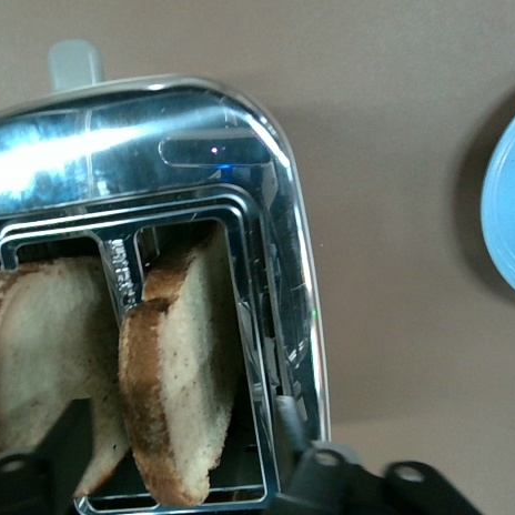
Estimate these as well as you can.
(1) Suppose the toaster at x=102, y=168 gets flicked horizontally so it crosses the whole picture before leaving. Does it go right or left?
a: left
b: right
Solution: b
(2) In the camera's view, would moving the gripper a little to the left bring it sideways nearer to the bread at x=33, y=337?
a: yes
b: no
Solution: a
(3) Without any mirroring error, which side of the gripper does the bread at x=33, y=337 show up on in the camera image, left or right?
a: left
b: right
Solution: a
